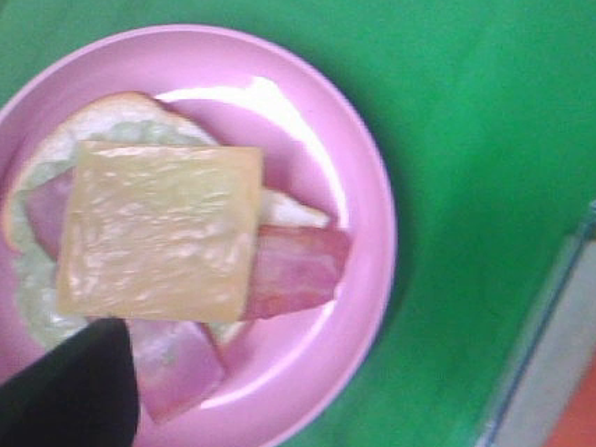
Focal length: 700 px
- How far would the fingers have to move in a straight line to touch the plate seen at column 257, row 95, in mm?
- Roughly 254 millimetres
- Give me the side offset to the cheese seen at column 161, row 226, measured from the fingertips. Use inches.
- 3.9 inches left
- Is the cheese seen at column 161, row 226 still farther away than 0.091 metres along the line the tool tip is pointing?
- Yes
